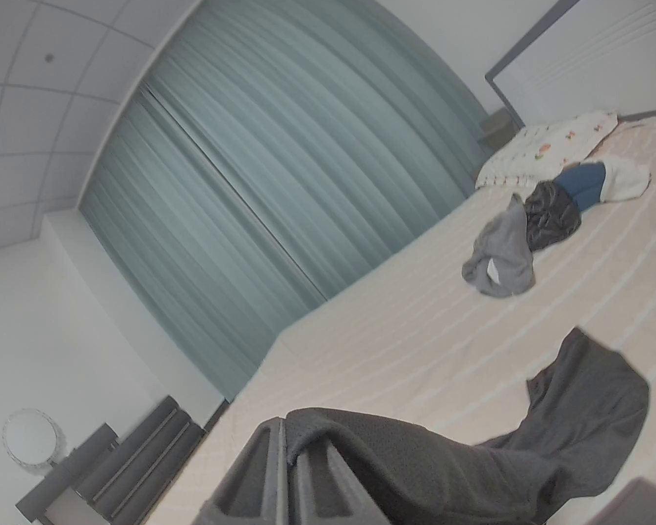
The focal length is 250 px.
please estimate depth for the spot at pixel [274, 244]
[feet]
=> 6.1 ft.
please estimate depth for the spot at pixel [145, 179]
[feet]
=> 6.2 ft.
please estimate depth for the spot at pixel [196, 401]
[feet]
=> 7.0 ft.
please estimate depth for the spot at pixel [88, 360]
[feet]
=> 5.4 ft.
